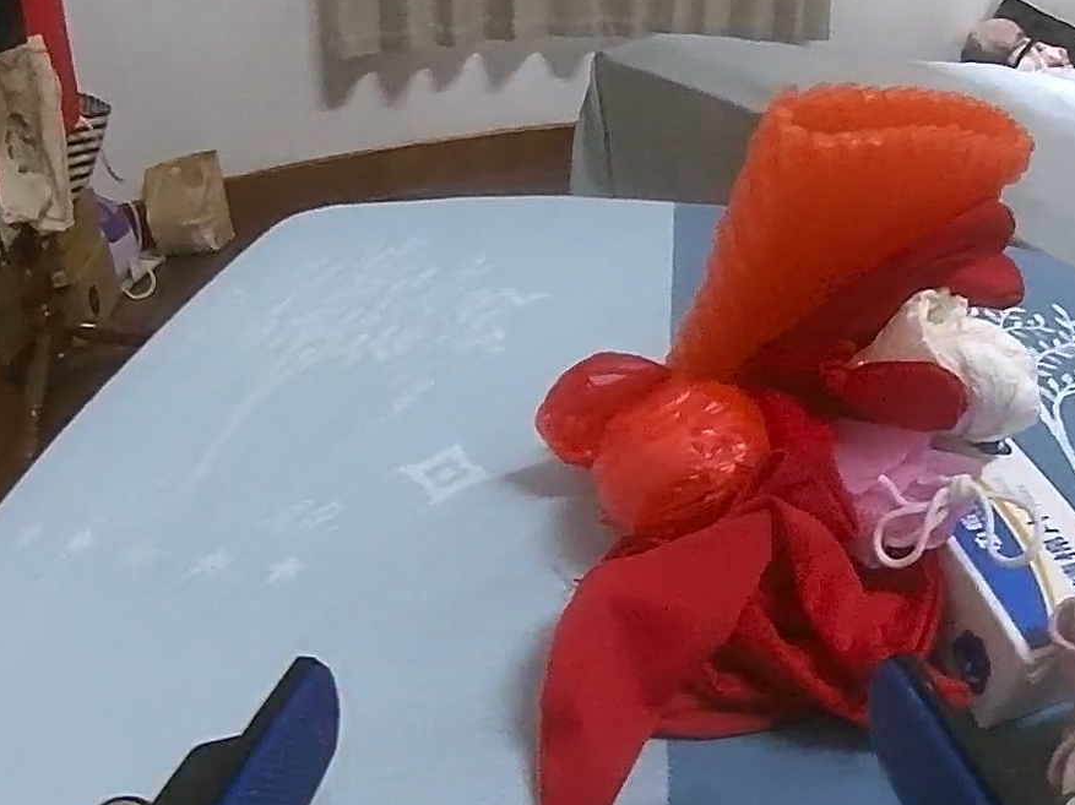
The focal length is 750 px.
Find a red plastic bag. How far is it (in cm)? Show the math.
Pixel: (678, 455)
Edge pixels: (600, 503), (759, 410)
Size in the image = √((759 − 600)² + (503 − 410)²) = 184 px
Real size ≈ 5.3 cm
Depth = focal length × real size ÷ size in the image = 750 × 5.3 ÷ 184 = 21.6 cm
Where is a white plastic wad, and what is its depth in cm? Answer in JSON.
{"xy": [960, 357], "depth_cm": 19.6}
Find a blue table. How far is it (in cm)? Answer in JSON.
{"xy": [114, 602], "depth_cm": 20.4}
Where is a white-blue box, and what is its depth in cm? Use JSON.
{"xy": [1046, 589], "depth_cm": 17.6}
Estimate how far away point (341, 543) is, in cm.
23.2
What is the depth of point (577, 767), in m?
0.159
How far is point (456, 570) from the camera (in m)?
0.224
